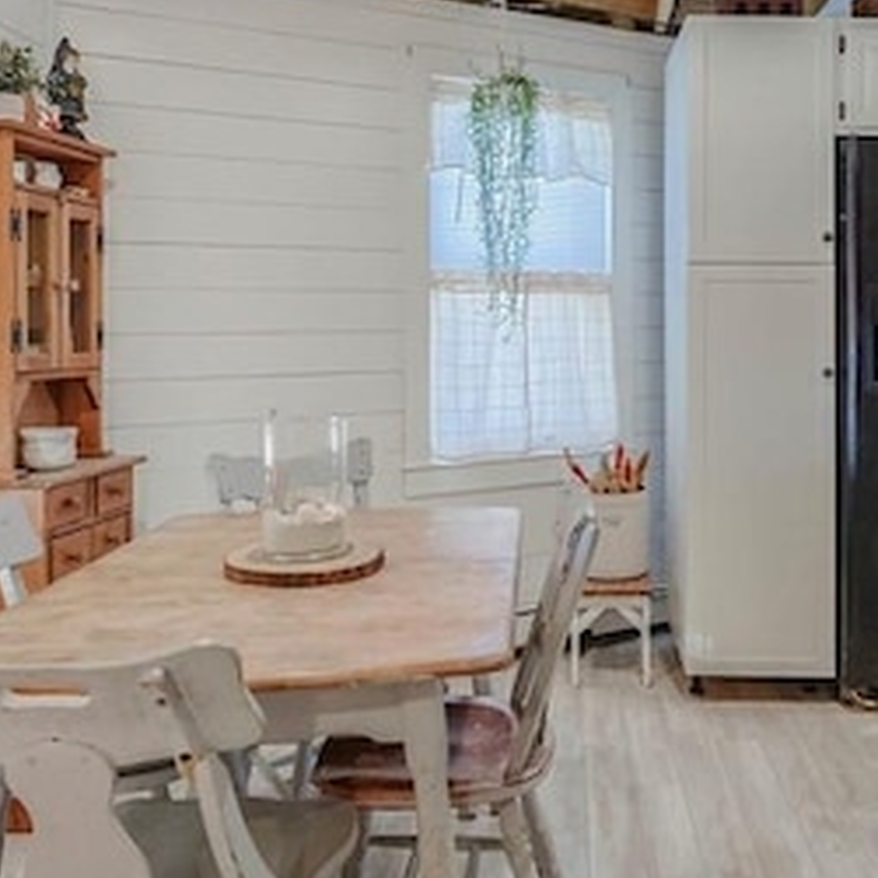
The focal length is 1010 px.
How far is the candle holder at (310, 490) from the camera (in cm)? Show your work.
Edge pixels: (304, 423), (304, 563)
True size ~ 28.4 cm
Apparent size = 563 - 423 = 140 px
Distance = focal length * true size / apparent size = 1010 * 28.4 / 140 = 204.9 cm
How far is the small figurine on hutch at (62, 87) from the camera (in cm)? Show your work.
Edge pixels: (66, 37), (63, 133)
True size ~ 29.3 cm
Apparent size = sqrt((66 - 63)**2 + (133 - 37)**2) = 96 px
Distance = focal length * true size / apparent size = 1010 * 29.3 / 96 = 308.3 cm
